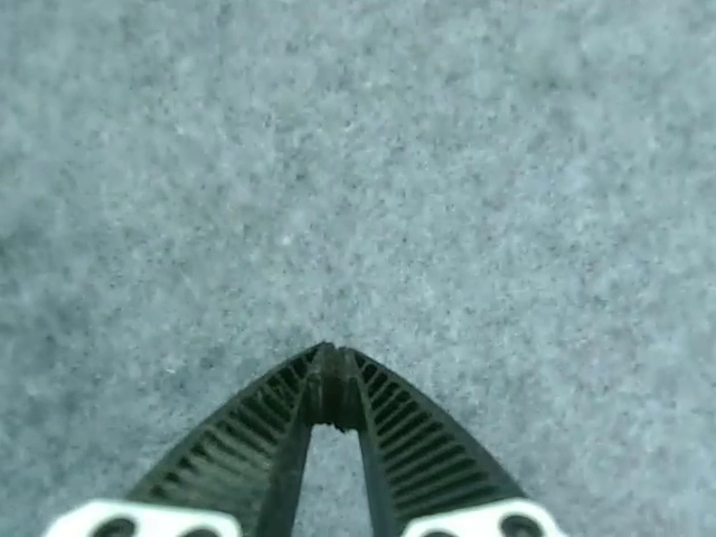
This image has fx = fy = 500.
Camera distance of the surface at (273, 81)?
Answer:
about 14.7 cm
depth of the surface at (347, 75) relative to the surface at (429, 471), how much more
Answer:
about 5.6 cm
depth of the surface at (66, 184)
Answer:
about 14.8 cm
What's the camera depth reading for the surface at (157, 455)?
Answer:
about 13.7 cm
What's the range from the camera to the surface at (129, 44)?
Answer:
about 15.2 cm
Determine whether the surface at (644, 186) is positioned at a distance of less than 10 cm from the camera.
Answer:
nope
